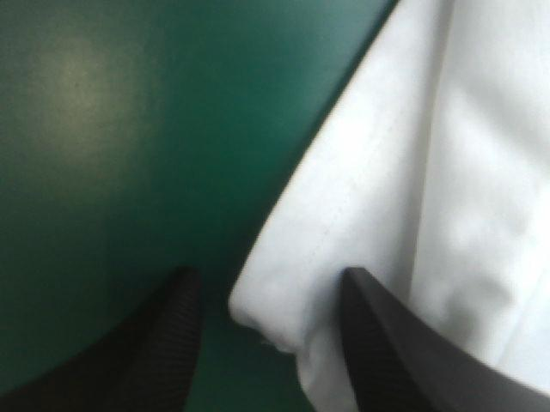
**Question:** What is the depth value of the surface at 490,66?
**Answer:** 101 millimetres.

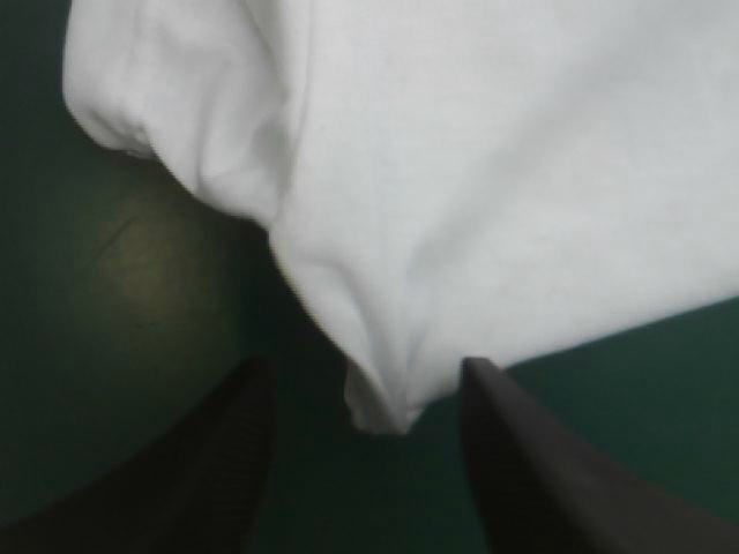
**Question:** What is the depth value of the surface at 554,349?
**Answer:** 143 millimetres.

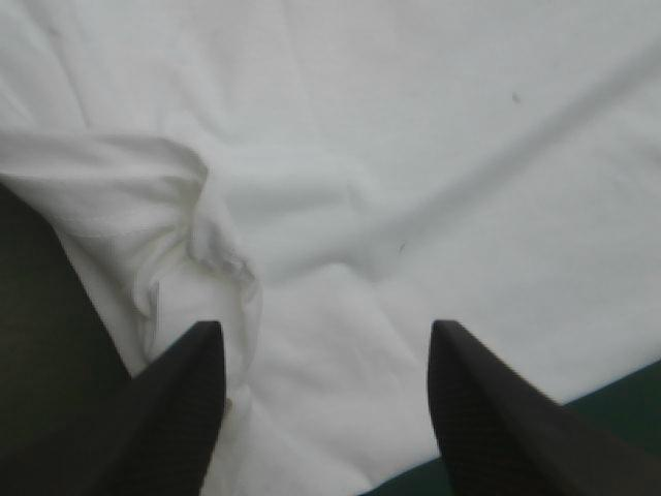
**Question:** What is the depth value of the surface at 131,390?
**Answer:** 86 millimetres.

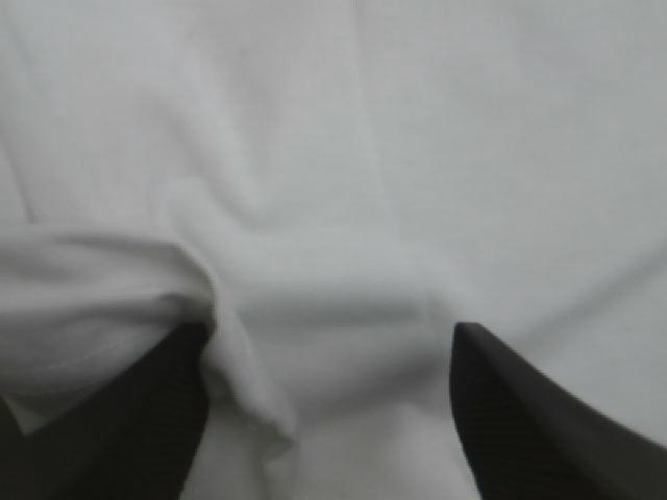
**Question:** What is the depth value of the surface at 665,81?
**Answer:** 151 millimetres.

